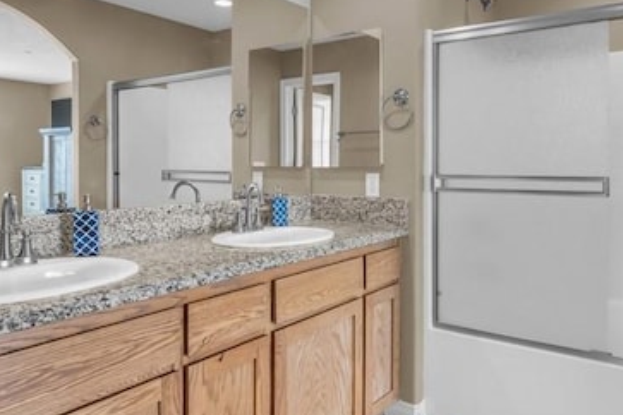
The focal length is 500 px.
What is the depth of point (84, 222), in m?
1.597
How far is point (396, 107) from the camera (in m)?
2.406
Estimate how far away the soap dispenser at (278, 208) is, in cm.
241.8
